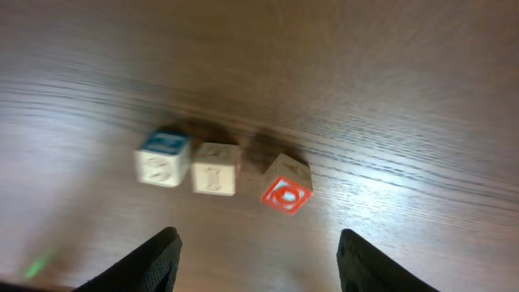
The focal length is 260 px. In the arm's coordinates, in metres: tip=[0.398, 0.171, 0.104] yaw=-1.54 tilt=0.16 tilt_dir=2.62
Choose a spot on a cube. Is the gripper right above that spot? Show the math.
Cube: pixel (287, 178)
Spot straight below the gripper: (270, 111)
Error right in the image ~ 0.014 m
Error up in the image ~ -0.038 m
Image right, in the arm's axes = (cos(yaw), sin(yaw)) = (cos(-1.54), sin(-1.54)) = (0.031, -1.000)
Image up, in the arm's axes = (-sin(yaw), cos(yaw)) = (1.000, 0.031)
Move = error right * image right + error up * image up = 0.014 * (0.031, -1.000) + (-0.038) * (1.000, 0.031) = (-0.038, -0.015) m
Goal = tip + move = (0.398, 0.171) + (-0.038, -0.015) = (0.360, 0.156) m
Distance to move = sqrt((-0.038)**2 + (-0.015)**2) = 0.041 m
Lined up (within 0.02 m)? 0.041 >= 0.02, so no
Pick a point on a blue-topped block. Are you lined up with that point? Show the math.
Blue-topped block: pixel (166, 142)
Spot straight below the gripper: (270, 111)
Error right in the image ~ -0.075 m
Error up in the image ~ -0.020 m
Image right, in the arm's axes = (cos(yaw), sin(yaw)) = (cos(-1.54), sin(-1.54)) = (0.031, -1.000)
Image up, in the arm's axes = (-sin(yaw), cos(yaw)) = (1.000, 0.031)
Move = error right * image right + error up * image up = -0.075 * (0.031, -1.000) + (-0.020) * (1.000, 0.031) = (-0.022, 0.074) m
Goal = tip + move = (0.398, 0.171) + (-0.022, 0.074) = (0.376, 0.245) m
Distance to move = sqrt((-0.022)**2 + 0.074**2) = 0.077 m
Lined up (within 0.02 m)? 0.077 >= 0.02, so no
